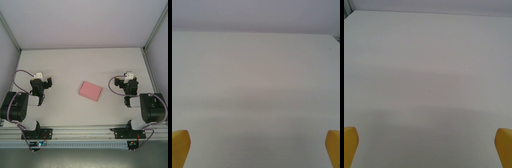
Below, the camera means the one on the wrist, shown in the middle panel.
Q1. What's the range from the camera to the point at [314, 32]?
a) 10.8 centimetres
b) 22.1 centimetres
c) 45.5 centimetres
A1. c

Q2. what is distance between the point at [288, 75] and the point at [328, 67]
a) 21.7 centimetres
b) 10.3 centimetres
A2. b

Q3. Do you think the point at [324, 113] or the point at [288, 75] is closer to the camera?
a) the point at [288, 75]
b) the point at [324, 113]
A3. b

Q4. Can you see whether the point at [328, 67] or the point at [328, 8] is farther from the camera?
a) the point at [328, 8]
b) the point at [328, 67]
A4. a

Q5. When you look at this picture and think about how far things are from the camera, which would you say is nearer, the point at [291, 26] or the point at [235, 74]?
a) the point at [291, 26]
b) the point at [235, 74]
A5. b

